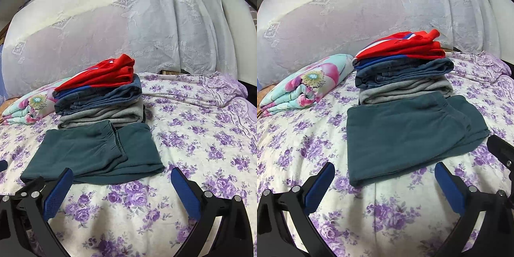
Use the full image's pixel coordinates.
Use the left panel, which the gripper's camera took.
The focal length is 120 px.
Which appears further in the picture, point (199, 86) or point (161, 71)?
point (161, 71)

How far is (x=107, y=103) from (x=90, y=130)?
0.285ft

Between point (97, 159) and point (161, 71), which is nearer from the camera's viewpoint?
point (97, 159)

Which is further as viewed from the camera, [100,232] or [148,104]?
[148,104]

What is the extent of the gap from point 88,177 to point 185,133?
248 mm

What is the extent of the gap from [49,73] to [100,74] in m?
0.70

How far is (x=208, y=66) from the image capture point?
53.1cm

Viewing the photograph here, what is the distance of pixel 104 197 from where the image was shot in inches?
5.90

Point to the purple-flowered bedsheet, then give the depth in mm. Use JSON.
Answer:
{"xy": [211, 138], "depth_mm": 259}

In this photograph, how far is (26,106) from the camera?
38.6cm

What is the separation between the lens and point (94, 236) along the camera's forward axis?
0.318ft

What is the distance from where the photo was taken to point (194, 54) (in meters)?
0.51

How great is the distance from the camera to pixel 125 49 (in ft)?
1.91

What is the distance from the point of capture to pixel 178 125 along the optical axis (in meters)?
0.33

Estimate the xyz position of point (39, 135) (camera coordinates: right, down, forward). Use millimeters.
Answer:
(-286, 18, 318)

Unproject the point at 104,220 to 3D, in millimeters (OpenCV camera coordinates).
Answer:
(-29, 114, 118)

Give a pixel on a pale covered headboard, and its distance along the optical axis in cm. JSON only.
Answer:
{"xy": [102, 39], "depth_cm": 57.5}

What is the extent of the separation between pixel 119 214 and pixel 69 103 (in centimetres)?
30.2

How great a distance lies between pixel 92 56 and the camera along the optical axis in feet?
2.08
